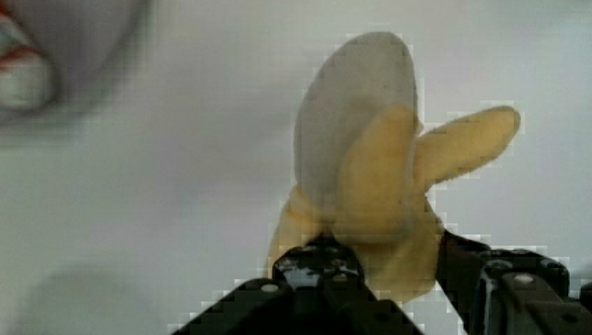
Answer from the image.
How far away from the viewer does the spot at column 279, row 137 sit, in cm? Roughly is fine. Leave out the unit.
30

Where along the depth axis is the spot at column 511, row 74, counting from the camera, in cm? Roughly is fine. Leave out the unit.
30

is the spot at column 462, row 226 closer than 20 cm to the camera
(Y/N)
N

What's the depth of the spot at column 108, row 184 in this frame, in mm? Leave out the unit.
298

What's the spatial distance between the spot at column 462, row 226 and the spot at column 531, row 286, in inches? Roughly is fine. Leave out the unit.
8

